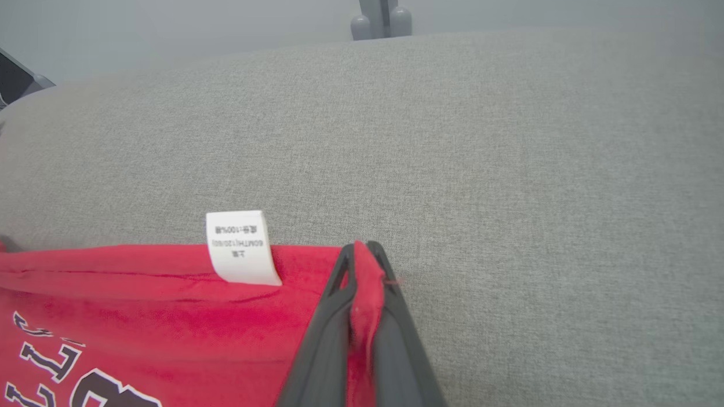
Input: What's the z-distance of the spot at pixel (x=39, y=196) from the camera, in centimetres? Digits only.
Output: 27
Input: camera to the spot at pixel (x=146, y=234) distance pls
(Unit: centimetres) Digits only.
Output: 22
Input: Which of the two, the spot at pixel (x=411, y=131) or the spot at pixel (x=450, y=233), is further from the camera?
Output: spot at pixel (x=411, y=131)
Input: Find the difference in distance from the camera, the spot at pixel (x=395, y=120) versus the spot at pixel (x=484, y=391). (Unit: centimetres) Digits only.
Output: 10
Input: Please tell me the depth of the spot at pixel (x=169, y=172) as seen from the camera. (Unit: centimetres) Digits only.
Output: 25
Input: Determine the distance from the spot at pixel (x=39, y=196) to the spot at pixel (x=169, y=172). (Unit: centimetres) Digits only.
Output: 16
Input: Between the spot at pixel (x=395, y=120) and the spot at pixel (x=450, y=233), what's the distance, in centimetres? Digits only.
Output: 10
